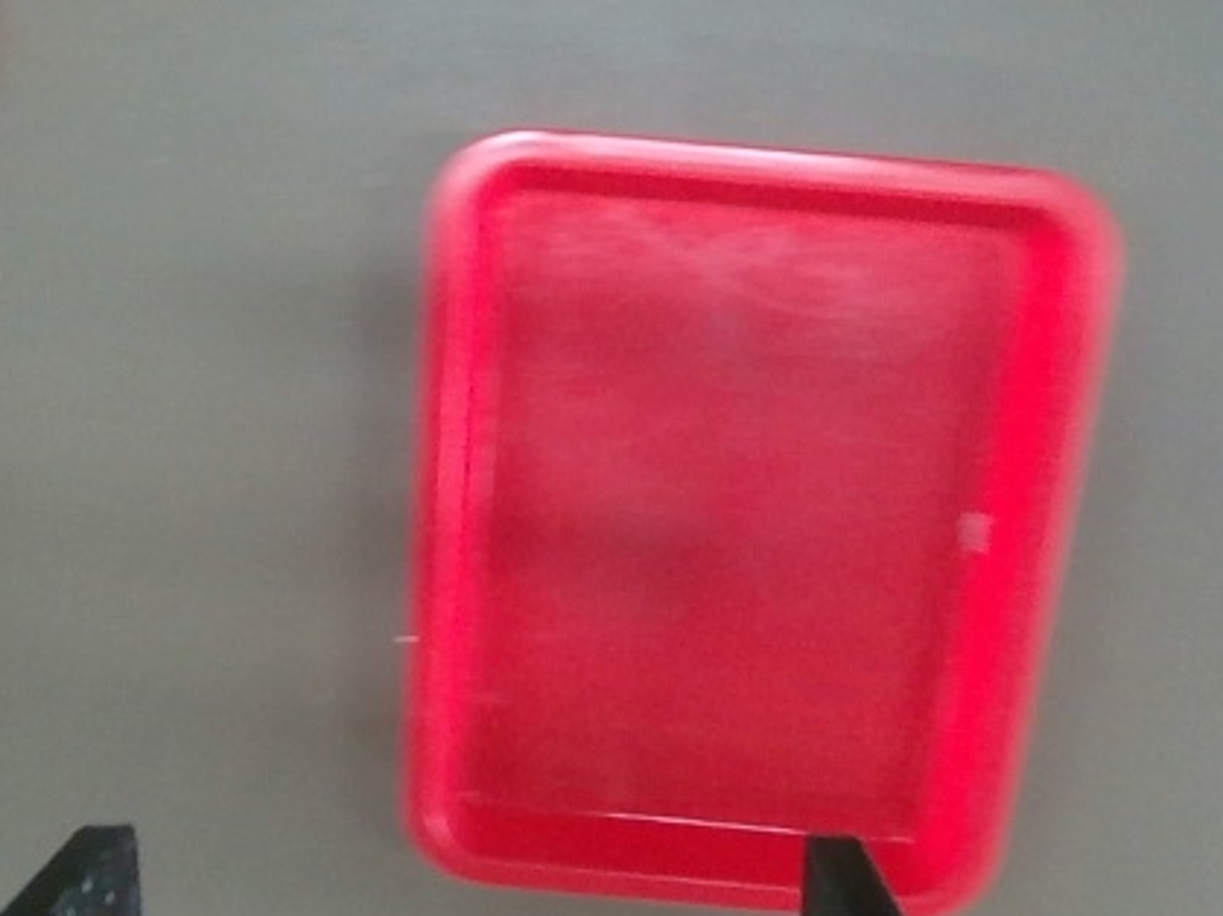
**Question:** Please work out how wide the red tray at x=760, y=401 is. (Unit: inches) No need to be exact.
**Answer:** 11

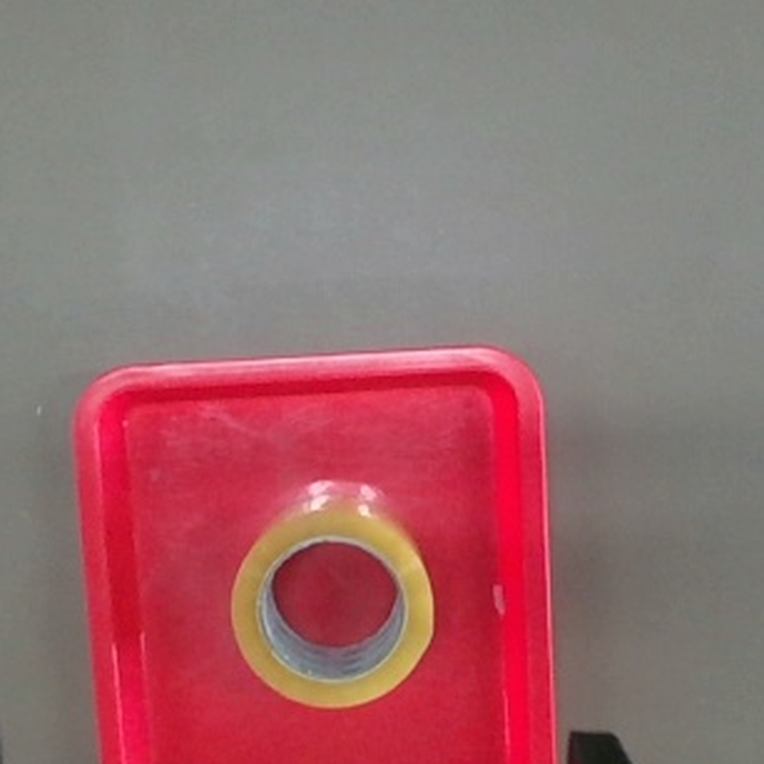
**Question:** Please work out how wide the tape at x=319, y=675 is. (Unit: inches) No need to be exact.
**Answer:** 4

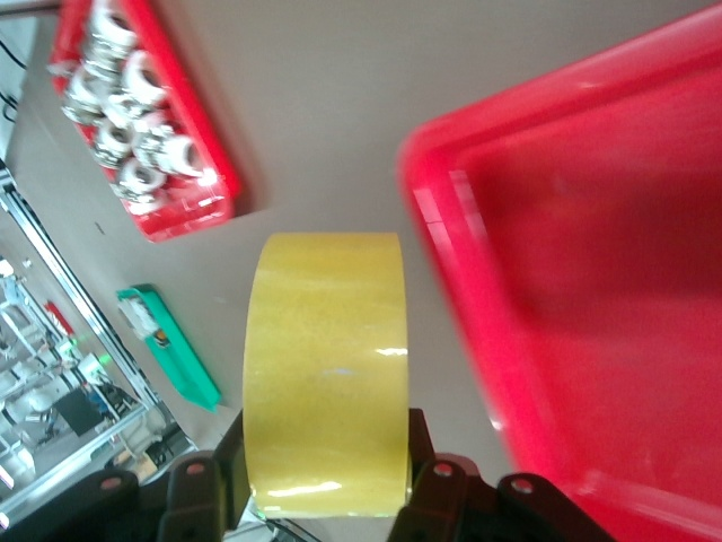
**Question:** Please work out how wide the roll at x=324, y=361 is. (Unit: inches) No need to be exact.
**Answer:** 2

